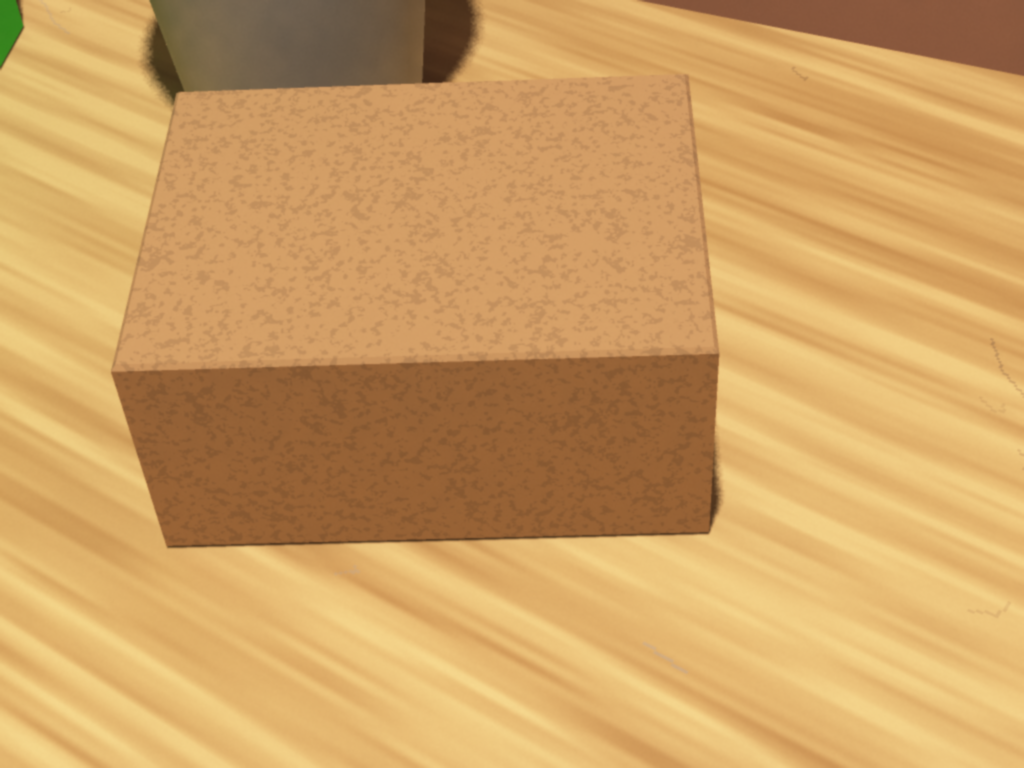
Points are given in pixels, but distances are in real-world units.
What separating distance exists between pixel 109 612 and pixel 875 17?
0.221 meters

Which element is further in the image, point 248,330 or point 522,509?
point 522,509

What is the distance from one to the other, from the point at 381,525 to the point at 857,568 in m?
0.083

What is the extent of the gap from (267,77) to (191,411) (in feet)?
0.329

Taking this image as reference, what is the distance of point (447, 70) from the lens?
397 millimetres

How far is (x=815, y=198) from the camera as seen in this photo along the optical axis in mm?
359

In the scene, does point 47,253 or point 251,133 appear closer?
point 251,133

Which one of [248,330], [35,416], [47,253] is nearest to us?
[248,330]

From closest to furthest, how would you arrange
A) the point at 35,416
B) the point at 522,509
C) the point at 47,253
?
the point at 522,509 < the point at 35,416 < the point at 47,253

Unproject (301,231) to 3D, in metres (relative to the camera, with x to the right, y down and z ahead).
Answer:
(-0.036, -0.026, 0.289)

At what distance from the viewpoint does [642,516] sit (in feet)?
0.965

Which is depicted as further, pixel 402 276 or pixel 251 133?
pixel 251 133

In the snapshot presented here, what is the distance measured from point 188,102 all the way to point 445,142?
51 millimetres

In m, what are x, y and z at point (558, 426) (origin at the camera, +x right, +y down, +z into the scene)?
(0.008, 0.007, 0.277)

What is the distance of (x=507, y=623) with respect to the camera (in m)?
0.287

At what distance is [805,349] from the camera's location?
32.8 cm

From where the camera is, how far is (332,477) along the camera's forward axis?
0.287 meters

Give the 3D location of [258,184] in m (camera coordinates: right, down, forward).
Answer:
(-0.045, -0.035, 0.298)

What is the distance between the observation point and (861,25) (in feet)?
1.288

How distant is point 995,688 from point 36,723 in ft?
0.516

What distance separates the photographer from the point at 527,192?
293 millimetres

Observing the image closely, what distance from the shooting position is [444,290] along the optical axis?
0.277m

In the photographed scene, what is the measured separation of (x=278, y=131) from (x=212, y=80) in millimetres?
54
